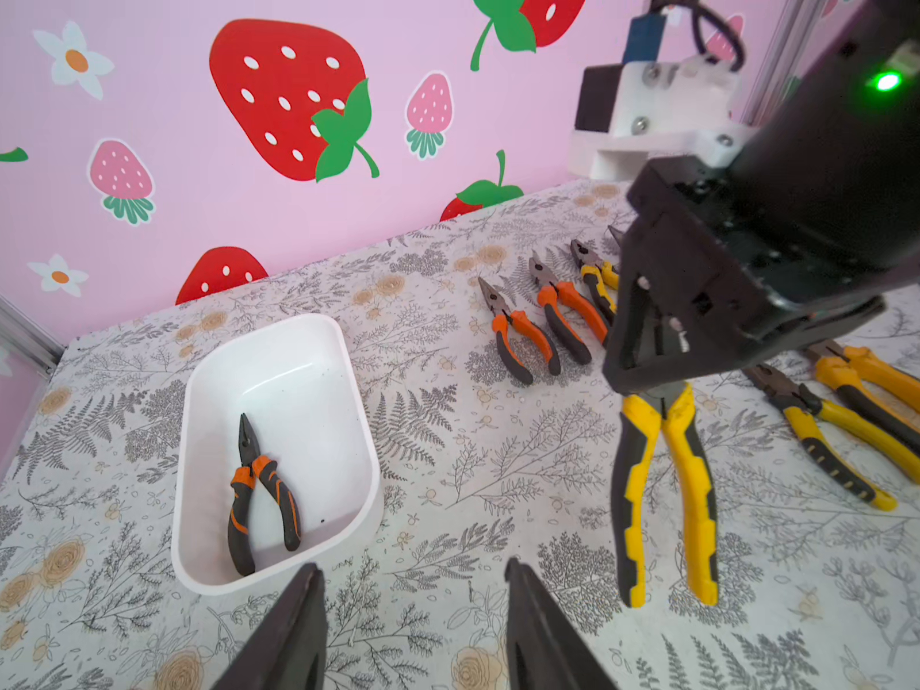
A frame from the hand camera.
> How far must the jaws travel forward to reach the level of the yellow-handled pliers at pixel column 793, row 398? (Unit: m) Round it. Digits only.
0.20
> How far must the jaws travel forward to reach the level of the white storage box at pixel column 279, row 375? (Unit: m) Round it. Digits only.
0.32
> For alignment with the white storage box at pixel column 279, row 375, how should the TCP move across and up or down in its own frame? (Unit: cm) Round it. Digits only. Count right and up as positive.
(-17, -13)
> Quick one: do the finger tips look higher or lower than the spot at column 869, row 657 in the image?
higher
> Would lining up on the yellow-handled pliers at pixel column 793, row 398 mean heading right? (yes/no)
yes
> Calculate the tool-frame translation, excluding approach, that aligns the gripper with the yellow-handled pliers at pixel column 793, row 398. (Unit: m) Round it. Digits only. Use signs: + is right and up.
(0.30, -0.08)
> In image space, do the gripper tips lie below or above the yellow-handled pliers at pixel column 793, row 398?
below
